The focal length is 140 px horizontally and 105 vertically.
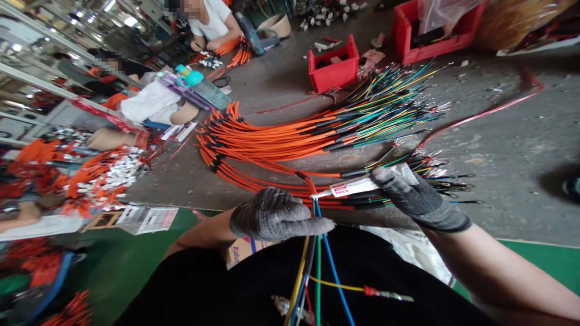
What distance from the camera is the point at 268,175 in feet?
1.618

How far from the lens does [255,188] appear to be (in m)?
0.489

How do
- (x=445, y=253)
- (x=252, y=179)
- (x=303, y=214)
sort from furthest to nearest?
1. (x=252, y=179)
2. (x=445, y=253)
3. (x=303, y=214)

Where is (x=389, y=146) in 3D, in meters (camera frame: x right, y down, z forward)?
(0.283, -0.065, 0.394)

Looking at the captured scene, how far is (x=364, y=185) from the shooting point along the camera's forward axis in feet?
0.656

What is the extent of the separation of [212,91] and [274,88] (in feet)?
1.015

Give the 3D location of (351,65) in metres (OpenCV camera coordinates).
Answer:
(0.206, -0.426, 0.461)

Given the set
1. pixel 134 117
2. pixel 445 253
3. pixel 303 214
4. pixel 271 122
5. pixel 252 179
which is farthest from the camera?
pixel 134 117

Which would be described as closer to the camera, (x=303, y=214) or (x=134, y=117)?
(x=303, y=214)

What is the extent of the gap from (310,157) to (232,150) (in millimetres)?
304

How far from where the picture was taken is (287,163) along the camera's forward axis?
0.481m

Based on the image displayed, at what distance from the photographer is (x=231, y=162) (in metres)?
0.589

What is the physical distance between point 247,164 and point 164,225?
71.81 inches

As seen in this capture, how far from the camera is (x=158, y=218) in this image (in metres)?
1.528

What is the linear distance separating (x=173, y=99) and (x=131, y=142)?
0.621 meters

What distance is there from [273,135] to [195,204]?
0.488 meters

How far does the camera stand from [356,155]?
0.411 meters

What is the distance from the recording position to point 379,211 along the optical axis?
0.331 metres

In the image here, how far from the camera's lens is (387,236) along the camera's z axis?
1.183 ft

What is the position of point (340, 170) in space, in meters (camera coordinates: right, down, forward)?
(0.149, 0.026, 0.403)

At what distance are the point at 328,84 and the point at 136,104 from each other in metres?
0.913

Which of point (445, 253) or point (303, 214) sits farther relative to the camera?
point (445, 253)

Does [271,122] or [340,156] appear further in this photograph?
[271,122]
